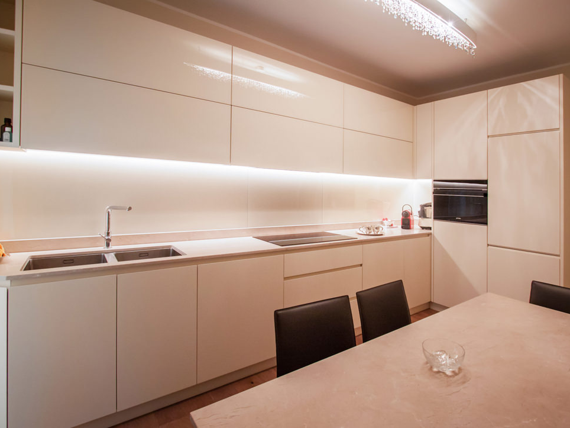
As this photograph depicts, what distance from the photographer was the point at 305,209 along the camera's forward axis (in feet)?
10.6

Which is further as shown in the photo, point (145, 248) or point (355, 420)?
point (145, 248)

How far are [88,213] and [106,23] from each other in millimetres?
1241

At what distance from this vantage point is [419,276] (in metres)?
3.40

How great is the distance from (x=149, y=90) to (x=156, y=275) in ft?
4.09

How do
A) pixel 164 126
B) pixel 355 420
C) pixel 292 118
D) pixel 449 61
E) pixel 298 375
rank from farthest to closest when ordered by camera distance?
pixel 449 61
pixel 292 118
pixel 164 126
pixel 298 375
pixel 355 420

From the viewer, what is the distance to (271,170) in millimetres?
2919

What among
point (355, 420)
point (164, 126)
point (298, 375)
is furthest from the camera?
point (164, 126)

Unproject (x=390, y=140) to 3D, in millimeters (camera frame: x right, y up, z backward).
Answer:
(1270, 881, -3554)

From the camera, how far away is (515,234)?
2.89 m

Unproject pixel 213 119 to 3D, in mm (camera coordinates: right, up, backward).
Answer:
(-545, 722, -2301)

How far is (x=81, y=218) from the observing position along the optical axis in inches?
83.0

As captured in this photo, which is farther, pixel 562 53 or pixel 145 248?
pixel 562 53

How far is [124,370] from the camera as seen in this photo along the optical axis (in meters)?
1.73

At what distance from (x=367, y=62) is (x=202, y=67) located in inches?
77.7

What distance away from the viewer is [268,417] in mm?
785

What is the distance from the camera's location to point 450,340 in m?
1.24

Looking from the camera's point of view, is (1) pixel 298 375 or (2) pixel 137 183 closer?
(1) pixel 298 375

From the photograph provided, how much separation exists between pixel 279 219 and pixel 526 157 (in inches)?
96.4

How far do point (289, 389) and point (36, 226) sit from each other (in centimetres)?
202

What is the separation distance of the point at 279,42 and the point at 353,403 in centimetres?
307

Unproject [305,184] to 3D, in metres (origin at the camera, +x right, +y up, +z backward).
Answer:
(0.22, 0.31, -3.19)

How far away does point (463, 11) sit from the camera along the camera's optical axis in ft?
7.72
